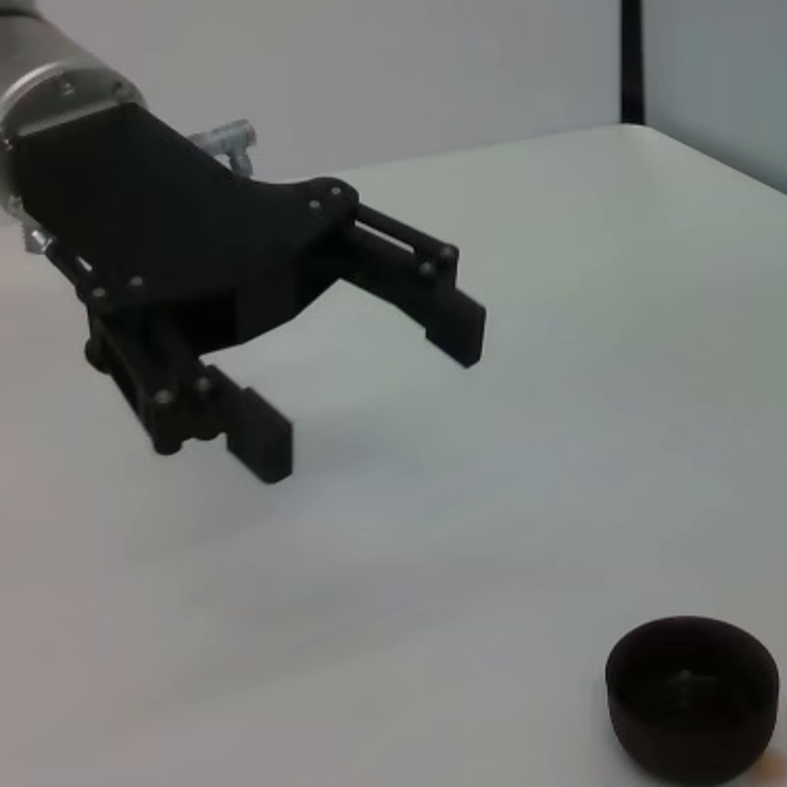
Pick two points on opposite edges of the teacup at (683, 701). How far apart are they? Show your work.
Real size ≈ 4.9 cm
Endpoints: (608, 701), (777, 701)
Apparent size = 777 - 608 = 169 px
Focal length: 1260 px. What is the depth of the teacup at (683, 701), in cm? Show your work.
Distance from the camera = focal length · real size / apparent size = 1260 · 4.9 / 169 = 36.5 cm
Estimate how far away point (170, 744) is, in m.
0.389
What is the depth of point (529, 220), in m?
0.790
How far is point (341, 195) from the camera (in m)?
0.386
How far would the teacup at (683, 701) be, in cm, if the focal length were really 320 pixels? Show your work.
Distance from the camera = focal length · real size / apparent size = 320 · 4.9 / 169 = 9.3 cm
